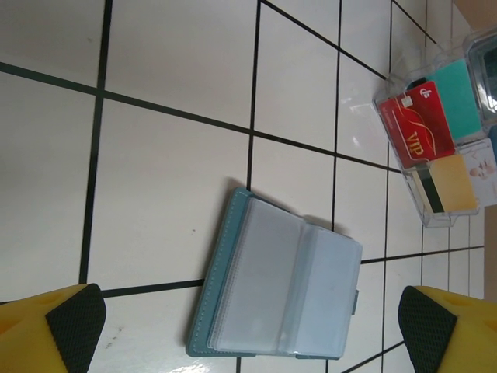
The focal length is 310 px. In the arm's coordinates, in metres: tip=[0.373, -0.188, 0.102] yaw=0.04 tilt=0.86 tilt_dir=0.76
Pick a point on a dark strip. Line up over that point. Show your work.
Dark strip: at (111, 293)
Going straight down, the gripper lands at: (137, 260)
Error right in the picture ~ -0.013 m
Error up in the picture ~ -0.016 m
Picture right, in the arm's axes = (cos(yaw), sin(yaw)) = (cos(0.04), sin(0.04)) = (0.999, 0.040)
Picture up, in the arm's axes = (-sin(yaw), cos(yaw)) = (-0.040, 0.999)
Move = error right * picture right + error up * picture up = -0.013 * (0.999, 0.040) + (-0.016) * (-0.040, 0.999) = (-0.012, -0.017) m
New position = tip + move = (0.373, -0.188) + (-0.012, -0.017) = (0.361, -0.205) m
Length of the move = sqrt((-0.012)**2 + (-0.017)**2) = 0.021 m
Lined up before the move (within 0.02 m)? 0.021 >= 0.02, so no
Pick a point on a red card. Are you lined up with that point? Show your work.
Red card: at (415, 120)
Going straight down, the gripper lands at: (137, 260)
Error right in the picture ~ 0.279 m
Error up in the picture ~ 0.121 m
Picture right, in the arm's axes = (cos(yaw), sin(yaw)) = (cos(0.04), sin(0.04)) = (0.999, 0.040)
Picture up, in the arm's axes = (-sin(yaw), cos(yaw)) = (-0.040, 0.999)
Move = error right * picture right + error up * picture up = 0.279 * (0.999, 0.040) + 0.121 * (-0.040, 0.999) = (0.274, 0.132) m
New position = tip + move = (0.373, -0.188) + (0.274, 0.132) = (0.647, -0.056) m
Length of the move = sqrt(0.274**2 + 0.132**2) = 0.304 m
Lined up (within 0.02 m)? 0.304 >= 0.02, so no
